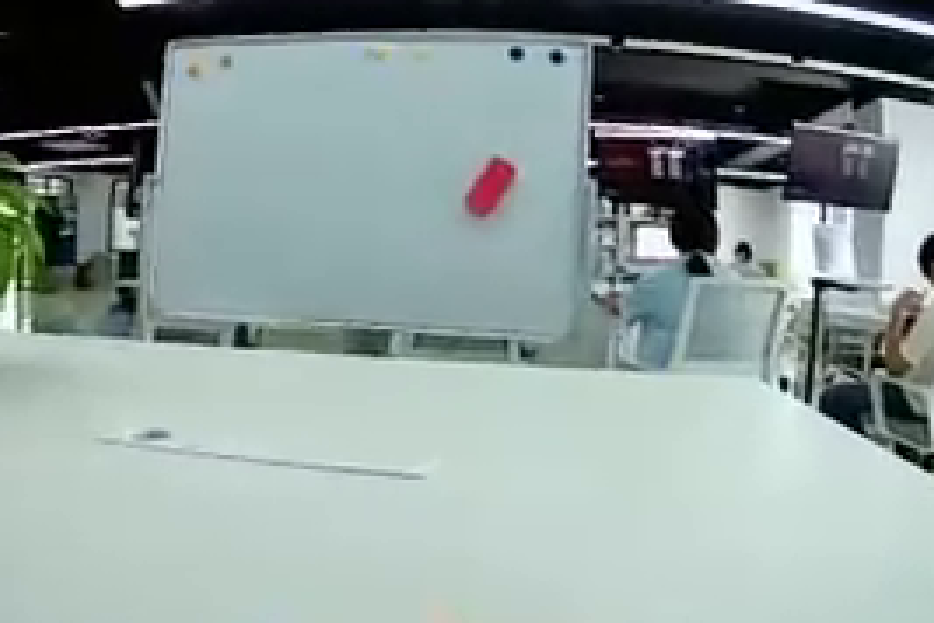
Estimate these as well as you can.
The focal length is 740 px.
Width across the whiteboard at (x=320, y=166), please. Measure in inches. approximately 23.2 in
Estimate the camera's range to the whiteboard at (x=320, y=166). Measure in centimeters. approximately 144.5 cm
